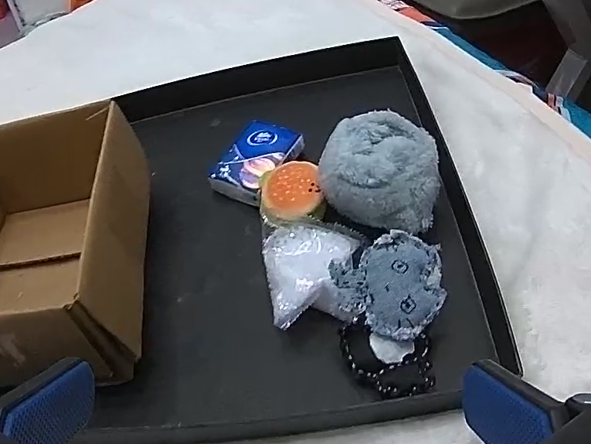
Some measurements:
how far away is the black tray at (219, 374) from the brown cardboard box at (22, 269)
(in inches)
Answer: 7.2
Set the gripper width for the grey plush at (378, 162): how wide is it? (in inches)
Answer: 3.0
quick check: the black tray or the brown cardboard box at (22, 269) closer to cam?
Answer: black tray
